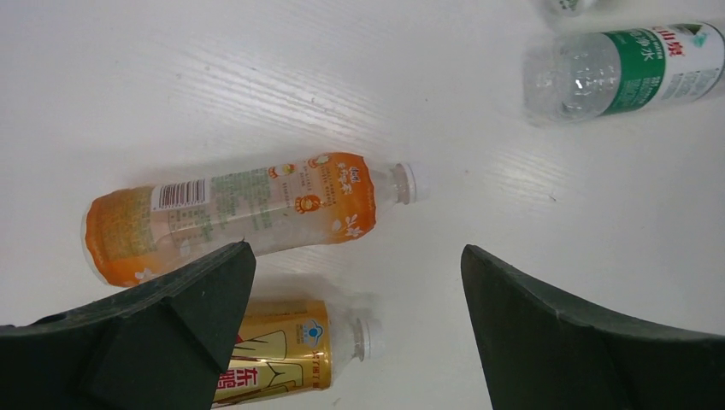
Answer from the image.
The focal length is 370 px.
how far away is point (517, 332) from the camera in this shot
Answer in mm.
92 mm
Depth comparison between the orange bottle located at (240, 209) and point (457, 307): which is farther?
point (457, 307)
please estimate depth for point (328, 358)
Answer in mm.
255 mm
